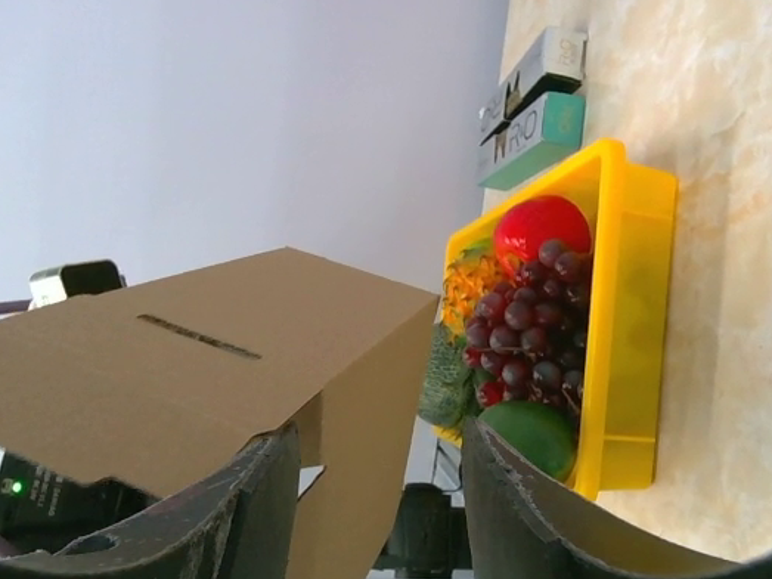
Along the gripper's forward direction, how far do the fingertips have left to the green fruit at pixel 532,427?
Around 12.3 centimeters to go.

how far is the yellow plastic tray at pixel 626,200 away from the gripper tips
About 30.3 centimeters from the yellow plastic tray.

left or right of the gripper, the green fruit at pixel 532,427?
From what I can see, right.

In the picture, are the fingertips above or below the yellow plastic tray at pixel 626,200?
In the picture, the fingertips are below the yellow plastic tray at pixel 626,200.

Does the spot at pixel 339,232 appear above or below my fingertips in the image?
The spot at pixel 339,232 appears above the fingertips in the image.

